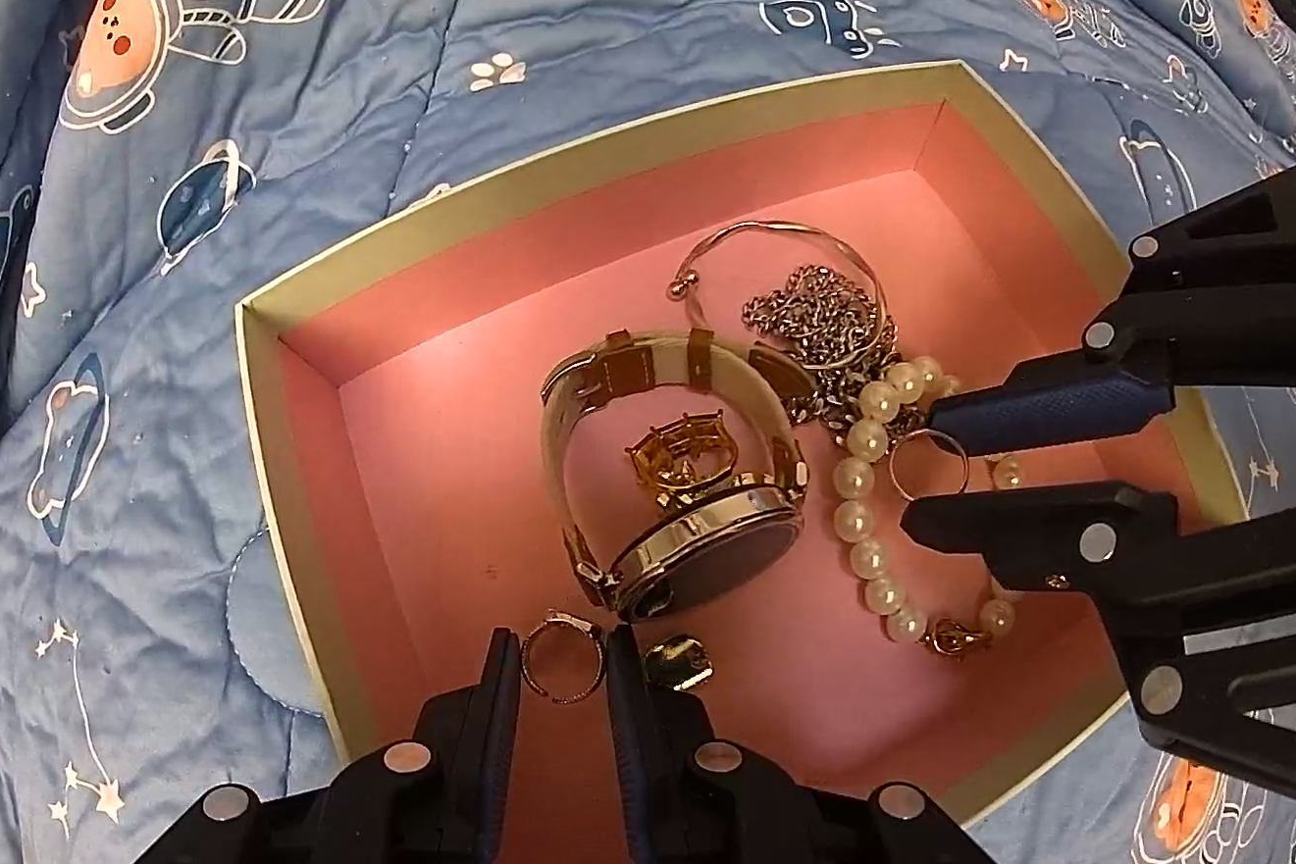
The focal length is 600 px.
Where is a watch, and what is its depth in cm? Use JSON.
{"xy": [723, 530], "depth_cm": 10.1}
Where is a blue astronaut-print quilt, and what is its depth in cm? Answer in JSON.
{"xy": [188, 56], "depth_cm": 13.1}
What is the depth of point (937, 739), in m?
0.11
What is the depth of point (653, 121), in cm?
11.0
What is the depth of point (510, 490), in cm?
14.5
